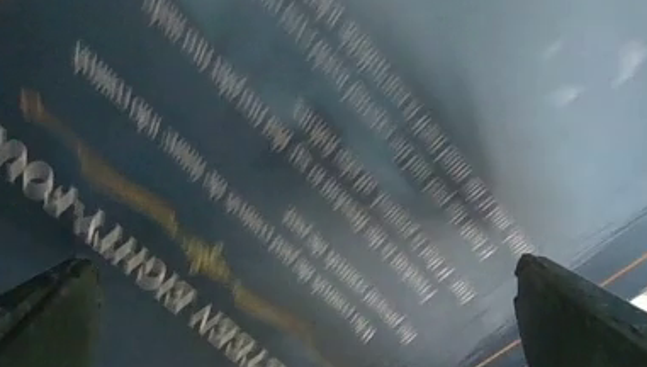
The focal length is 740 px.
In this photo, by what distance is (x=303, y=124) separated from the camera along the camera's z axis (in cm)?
14.5

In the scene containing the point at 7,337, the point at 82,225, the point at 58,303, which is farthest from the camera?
the point at 82,225

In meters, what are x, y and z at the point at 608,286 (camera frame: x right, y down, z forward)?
(0.069, 0.025, 0.179)

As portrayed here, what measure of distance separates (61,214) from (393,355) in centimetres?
8.4

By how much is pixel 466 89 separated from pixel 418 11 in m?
0.02

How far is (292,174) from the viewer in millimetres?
150

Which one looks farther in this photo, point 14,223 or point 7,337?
point 14,223

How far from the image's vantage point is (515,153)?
0.16 metres

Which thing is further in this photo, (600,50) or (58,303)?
(600,50)

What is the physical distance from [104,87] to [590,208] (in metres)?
0.11

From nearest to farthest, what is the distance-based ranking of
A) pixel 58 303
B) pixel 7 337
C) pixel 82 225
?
pixel 7 337 → pixel 58 303 → pixel 82 225

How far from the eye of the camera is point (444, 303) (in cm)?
17.3

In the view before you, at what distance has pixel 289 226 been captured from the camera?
0.16m

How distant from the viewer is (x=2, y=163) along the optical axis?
139 millimetres

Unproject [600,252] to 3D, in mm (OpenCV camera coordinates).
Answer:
(65, 16, 173)

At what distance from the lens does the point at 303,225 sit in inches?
6.15

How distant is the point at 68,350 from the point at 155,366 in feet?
0.13

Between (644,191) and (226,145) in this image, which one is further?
(644,191)

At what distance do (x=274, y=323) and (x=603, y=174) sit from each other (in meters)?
0.08

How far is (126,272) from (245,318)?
0.03 m

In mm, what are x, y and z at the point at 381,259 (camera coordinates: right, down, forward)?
(13, 17, 164)

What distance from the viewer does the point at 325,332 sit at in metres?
0.17

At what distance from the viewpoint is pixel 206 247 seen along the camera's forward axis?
155 mm
